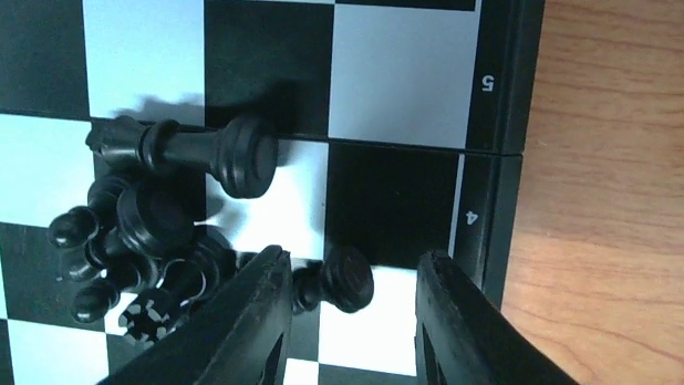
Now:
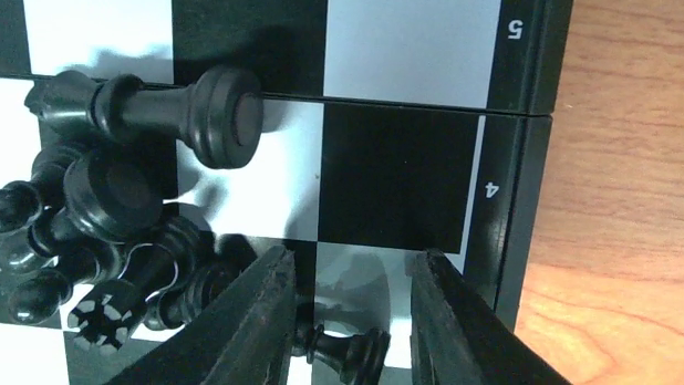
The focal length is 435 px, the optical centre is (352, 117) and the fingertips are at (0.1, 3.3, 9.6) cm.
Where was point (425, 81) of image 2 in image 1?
[413, 126]
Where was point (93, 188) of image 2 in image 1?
[140, 212]
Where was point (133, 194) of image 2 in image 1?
[171, 217]
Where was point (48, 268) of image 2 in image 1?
[99, 278]
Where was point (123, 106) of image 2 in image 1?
[165, 146]
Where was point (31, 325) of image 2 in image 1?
[82, 327]
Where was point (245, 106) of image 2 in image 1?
[263, 146]
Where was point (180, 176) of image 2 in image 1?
[208, 202]
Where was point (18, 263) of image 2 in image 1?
[76, 274]
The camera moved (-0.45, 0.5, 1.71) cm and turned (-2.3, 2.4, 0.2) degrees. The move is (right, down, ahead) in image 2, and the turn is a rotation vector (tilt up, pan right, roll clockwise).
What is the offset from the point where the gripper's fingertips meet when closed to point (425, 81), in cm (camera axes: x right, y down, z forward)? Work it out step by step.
In image 1: (413, 126)
Lens distortion: small
Without the rotation = (413, 126) rotated by (2.3, -2.4, -0.2) degrees = (395, 108)
Shift in x = 395 - 425 = -30 px
Pixels from centre = 395 - 352 = 43 px
Depth = (focal length * move right - pixels from centre * move ahead) / shift = (435 * (-0.45) - 43 * 1.71) / (-30) = (-195.75 - 73.53) / (-30) = -269.28 / (-30) = 9.0 cm
Right of the camera = (x - centre x) * depth / focal length = (425 - 352) * 9.0 / 435 = 1.5 cm
Down from the camera = (y - centre y) * depth / focal length = (81 - 117) * 9.0 / 435 = -0.7 cm
From the fingertips = (right, down, depth) - fingertips = (1.5, -0.7, 9.0) - (0.1, 3.3, 9.6) = (1.4, -4.0, -0.6) cm
Between the fingers? no
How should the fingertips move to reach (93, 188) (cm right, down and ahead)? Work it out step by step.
In image 1: (140, 212)
Lens distortion: small
Without the rotation = (140, 212) rotated by (2.3, -2.4, -0.2) degrees = (119, 196)
Shift in x = 119 - 93 = 26 px
Pixels from centre = 119 - 352 = -233 px
Depth = (focal length * move right - pixels from centre * move ahead) / shift = (435 * (-0.45) - (-233) * 1.71) / 26 = (-195.75 - (-398.43)) / 26 = 202.68 / 26 = 7.8 cm
Right of the camera = (x - centre x) * depth / focal length = (93 - 352) * 7.8 / 435 = -4.6 cm
Down from the camera = (y - centre y) * depth / focal length = (188 - 117) * 7.8 / 435 = 1.3 cm
From the fingertips = (right, down, depth) - fingertips = (-4.6, 1.3, 7.8) - (0.1, 3.3, 9.6) = (-4.7, -2.0, -1.8) cm
Between the fingers? no
